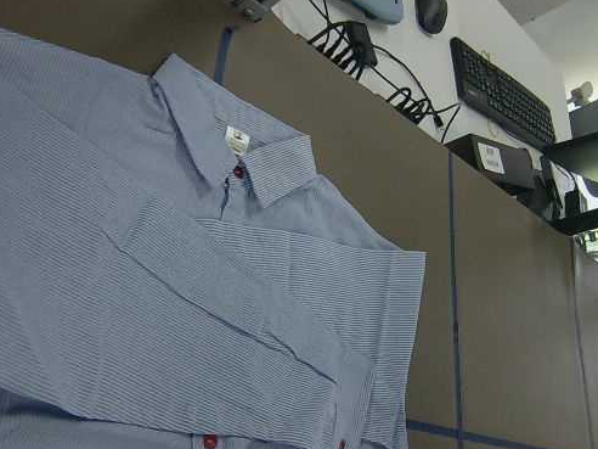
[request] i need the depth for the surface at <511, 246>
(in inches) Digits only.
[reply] 35.5
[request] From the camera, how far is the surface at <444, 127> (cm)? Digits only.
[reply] 106.5
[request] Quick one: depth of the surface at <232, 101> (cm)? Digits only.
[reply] 55.0
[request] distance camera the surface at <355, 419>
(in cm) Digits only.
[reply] 53.4
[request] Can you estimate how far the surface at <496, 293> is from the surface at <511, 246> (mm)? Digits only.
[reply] 111
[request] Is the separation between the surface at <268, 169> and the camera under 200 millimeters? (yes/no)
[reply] no
